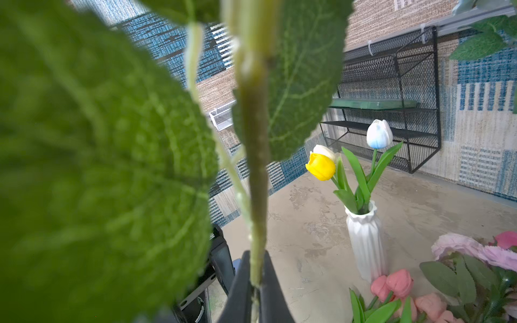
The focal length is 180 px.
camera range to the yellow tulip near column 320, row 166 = 11 inches.
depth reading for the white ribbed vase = 13 inches.
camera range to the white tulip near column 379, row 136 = 11 inches.
